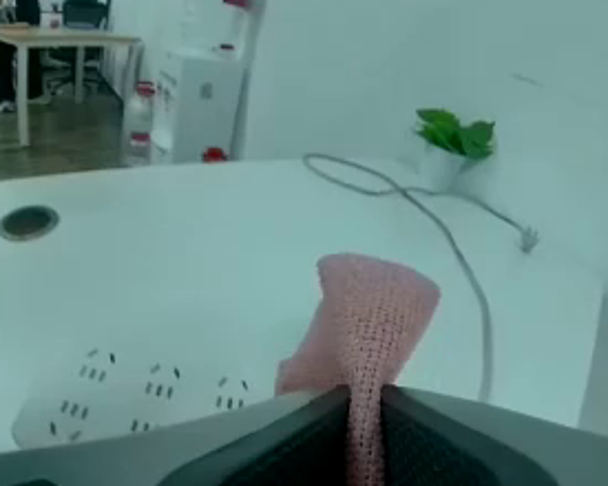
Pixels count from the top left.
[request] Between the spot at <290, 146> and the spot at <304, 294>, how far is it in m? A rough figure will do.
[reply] ~0.94 m
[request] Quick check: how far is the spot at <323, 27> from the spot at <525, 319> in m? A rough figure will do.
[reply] 1.02 m
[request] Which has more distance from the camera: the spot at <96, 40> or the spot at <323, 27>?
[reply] The spot at <96, 40> lies farther out.
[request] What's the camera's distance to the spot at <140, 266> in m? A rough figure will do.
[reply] The camera is 0.33 m from the spot at <140, 266>.
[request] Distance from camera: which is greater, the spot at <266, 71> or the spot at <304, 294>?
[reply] My answer is the spot at <266, 71>.
